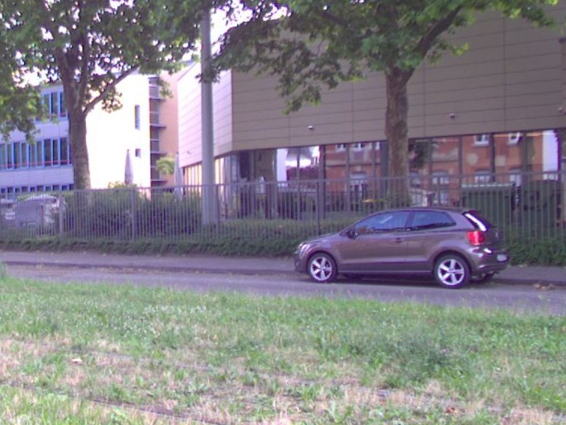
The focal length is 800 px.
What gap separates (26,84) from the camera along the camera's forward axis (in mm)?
28807

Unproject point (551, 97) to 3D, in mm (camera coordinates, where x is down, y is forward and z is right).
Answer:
(-3304, 26005, 7700)

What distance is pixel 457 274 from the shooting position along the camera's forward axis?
15.0 m

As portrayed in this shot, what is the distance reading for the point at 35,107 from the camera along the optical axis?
29.6 m

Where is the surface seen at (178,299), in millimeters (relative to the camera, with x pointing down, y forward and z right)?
(1252, 11888, -1557)

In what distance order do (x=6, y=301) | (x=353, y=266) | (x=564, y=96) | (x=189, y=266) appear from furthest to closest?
(x=564, y=96) → (x=189, y=266) → (x=353, y=266) → (x=6, y=301)

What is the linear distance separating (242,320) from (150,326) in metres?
1.25

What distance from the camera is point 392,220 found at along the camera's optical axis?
1676cm

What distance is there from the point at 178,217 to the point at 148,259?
162 centimetres

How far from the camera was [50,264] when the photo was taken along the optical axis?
22.2 m

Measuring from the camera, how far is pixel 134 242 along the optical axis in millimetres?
24084

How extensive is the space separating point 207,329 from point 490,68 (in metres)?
19.9

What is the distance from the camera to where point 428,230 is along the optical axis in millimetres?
15218

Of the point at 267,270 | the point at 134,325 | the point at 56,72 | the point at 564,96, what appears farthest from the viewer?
the point at 56,72

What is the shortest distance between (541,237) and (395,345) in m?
12.4

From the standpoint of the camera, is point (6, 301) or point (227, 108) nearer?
point (6, 301)

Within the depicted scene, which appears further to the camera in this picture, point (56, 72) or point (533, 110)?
point (56, 72)

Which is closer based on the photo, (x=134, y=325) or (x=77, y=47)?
(x=134, y=325)

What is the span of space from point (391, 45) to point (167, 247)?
384 inches

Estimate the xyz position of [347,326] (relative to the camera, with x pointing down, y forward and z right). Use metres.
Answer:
(1.26, 9.47, 0.68)

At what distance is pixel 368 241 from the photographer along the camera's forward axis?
1572 cm

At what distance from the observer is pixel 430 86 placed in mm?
27609

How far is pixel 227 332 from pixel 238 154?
76.1ft
